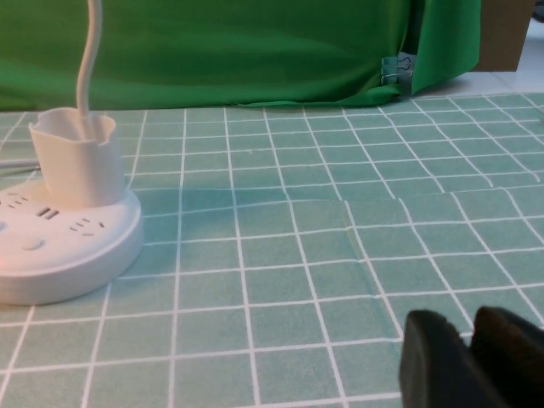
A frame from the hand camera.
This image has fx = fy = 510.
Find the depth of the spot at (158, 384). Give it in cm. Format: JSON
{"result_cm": 29.6}

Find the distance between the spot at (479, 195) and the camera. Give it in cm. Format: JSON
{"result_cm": 46.3}

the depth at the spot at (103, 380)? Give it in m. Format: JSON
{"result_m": 0.299}

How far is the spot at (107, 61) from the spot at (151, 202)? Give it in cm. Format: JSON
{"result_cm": 24.1}

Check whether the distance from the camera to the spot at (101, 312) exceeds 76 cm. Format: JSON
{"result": false}

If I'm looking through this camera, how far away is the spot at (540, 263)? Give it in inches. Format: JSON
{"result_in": 15.2}

